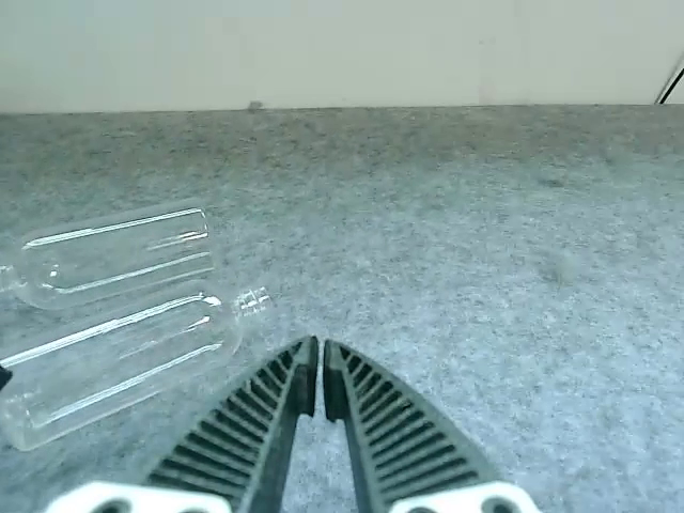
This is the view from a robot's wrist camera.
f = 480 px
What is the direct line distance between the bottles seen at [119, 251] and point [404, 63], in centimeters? About 28cm.
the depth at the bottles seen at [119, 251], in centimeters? About 28cm.
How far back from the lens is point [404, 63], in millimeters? About 415mm.
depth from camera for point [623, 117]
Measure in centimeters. About 44cm.
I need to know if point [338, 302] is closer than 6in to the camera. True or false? False.
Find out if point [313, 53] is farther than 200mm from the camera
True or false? True.
